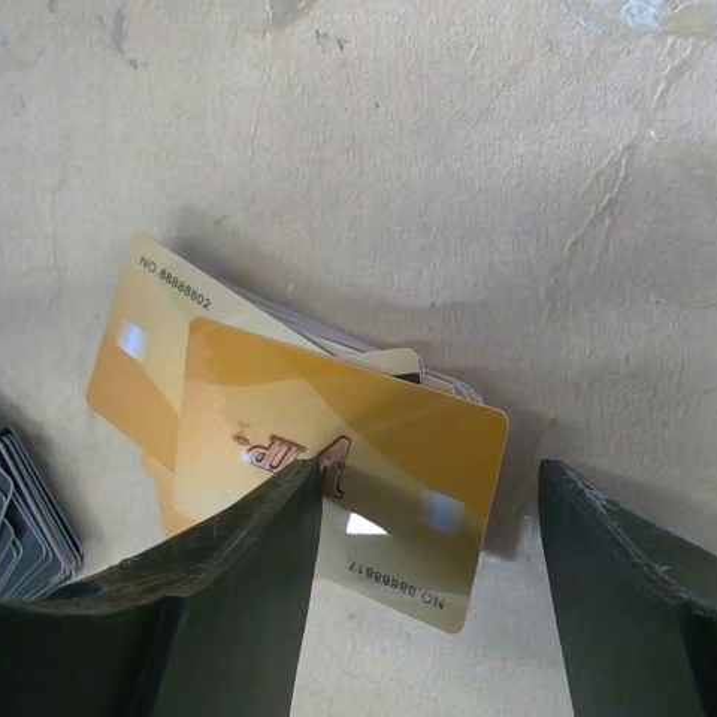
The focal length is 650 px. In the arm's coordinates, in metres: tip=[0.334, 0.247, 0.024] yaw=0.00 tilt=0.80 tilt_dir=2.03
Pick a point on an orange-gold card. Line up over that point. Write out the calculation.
Orange-gold card: pixel (281, 404)
Where the gripper would land: (432, 482)
Gap right in the image ≈ -0.034 m
Gap up in the image ≈ 0.017 m
Image right, in the arm's axes = (cos(yaw), sin(yaw)) = (cos(0.00), sin(0.00)) = (1.000, 0.000)
Image up, in the arm's axes = (-sin(yaw), cos(yaw)) = (0.000, 1.000)
Move = gap right * image right + gap up * image up = -0.034 * (1.000, 0.000) + 0.017 * (0.000, 1.000) = (-0.034, 0.017) m
New position = tip + move = (0.334, 0.247) + (-0.034, 0.017) = (0.300, 0.264) m
Distance to move = sqrt((-0.034)^2 + 0.017^2) = 0.038 m
Lined up already (within 0.02 m)? 0.038 >= 0.02, so no
